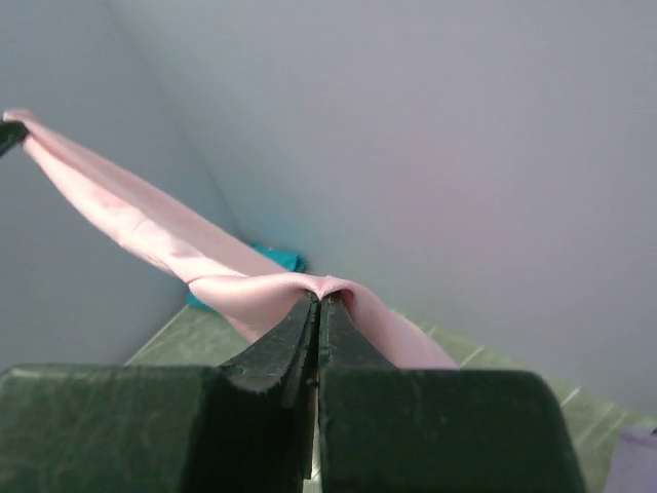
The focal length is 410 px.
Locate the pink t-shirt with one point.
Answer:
(155, 231)

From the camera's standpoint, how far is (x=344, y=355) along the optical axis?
8.2cm

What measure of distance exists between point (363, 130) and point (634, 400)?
52.8 cm

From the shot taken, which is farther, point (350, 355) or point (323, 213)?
point (323, 213)

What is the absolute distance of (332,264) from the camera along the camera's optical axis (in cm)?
86.9

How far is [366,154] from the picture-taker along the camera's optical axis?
0.57 metres

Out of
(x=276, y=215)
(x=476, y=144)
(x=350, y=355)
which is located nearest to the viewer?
(x=350, y=355)

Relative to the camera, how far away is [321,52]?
1.654 feet

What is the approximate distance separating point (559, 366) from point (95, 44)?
0.95m

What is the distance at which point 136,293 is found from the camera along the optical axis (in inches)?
35.94

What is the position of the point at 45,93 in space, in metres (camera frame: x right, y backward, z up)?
(-0.500, -0.686, 0.258)

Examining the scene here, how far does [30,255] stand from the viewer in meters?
0.73

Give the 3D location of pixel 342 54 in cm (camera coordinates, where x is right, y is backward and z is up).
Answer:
(0.7, -48.6, 22.9)

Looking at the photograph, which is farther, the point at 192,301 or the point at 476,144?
the point at 192,301

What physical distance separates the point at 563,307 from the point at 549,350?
0.11 m

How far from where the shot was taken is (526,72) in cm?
36.6

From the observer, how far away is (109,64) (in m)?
0.75

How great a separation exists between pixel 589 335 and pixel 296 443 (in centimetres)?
58.1
